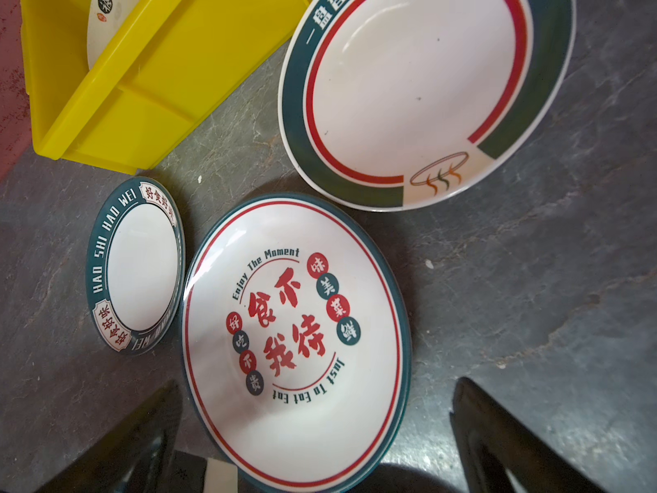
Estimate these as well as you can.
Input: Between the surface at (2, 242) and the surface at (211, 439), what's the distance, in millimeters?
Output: 635 millimeters.
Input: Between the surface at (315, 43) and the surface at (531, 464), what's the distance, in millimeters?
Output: 246 millimeters.
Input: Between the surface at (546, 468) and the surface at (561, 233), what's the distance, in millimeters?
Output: 128 millimeters.
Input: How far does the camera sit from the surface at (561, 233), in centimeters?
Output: 15.6 centimeters.
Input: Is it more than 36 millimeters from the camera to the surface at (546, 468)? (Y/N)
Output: Y.
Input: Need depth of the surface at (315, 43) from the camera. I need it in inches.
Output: 8.3 inches.
